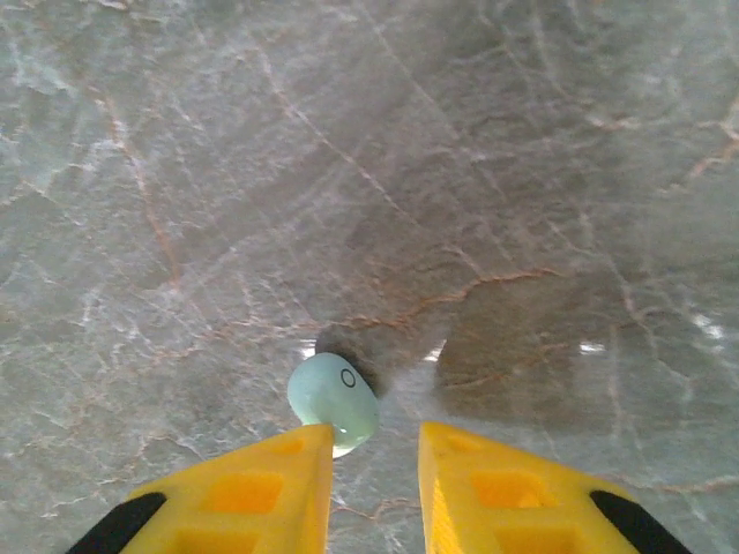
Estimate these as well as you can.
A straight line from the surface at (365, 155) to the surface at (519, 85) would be 3 cm long.
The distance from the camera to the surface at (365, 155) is 8 cm.
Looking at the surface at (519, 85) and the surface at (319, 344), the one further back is the surface at (319, 344).
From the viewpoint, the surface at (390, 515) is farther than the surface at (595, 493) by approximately 6 cm.
